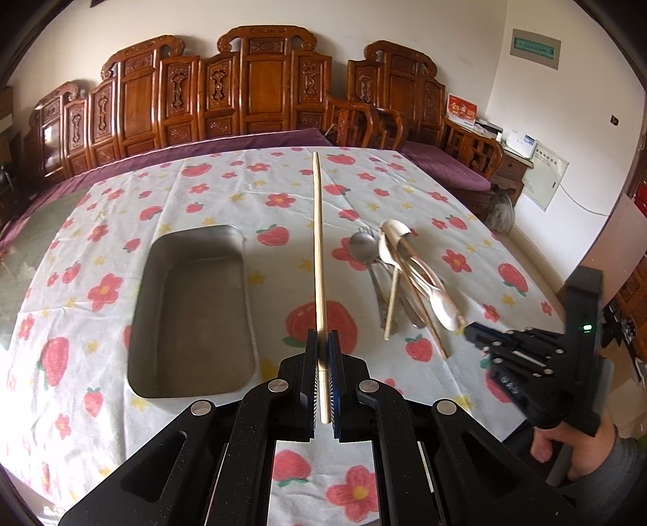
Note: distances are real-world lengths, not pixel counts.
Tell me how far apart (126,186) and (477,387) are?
0.81 meters

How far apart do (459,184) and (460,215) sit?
0.63 meters

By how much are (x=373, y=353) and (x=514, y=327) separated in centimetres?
24.7

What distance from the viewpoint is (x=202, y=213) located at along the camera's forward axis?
395 mm

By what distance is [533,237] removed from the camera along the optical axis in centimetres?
130.7

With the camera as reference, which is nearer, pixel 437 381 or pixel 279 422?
pixel 279 422

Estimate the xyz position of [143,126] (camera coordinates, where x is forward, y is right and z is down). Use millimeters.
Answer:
(874, -946, -781)

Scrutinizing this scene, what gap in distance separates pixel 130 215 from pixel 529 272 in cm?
200.9

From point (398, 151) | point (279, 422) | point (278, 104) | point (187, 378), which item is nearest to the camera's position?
point (279, 422)

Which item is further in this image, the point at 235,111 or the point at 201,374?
the point at 235,111

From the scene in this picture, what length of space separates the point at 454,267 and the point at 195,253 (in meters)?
0.40

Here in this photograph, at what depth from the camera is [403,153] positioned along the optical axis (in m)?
1.01

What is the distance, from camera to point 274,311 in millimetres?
280

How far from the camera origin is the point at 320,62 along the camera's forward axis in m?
0.97

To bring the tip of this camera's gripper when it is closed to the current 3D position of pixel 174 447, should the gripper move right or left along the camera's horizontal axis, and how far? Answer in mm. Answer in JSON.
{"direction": "left", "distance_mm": 43}

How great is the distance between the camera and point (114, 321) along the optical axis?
232mm

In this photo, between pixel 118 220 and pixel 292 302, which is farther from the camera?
pixel 118 220

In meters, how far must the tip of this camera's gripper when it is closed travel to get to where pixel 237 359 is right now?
0.14

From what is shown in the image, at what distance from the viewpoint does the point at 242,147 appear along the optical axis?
0.93m

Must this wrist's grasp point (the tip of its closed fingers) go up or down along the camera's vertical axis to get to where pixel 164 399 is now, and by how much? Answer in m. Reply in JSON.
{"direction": "down", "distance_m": 0.060}

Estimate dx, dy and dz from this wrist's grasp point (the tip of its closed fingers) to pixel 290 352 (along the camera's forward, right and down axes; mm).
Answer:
(117, -33, 45)

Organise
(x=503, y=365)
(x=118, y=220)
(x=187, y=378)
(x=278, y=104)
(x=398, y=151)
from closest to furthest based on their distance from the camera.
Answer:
(x=503, y=365) < (x=187, y=378) < (x=118, y=220) < (x=398, y=151) < (x=278, y=104)

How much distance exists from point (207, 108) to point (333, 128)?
0.67m

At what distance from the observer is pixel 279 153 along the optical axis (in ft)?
2.04

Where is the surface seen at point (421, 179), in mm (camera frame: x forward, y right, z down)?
(613, 273, -266)

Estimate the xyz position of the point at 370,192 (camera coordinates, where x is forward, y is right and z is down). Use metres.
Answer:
(0.505, 0.101, -0.176)

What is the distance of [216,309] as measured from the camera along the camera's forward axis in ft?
0.89
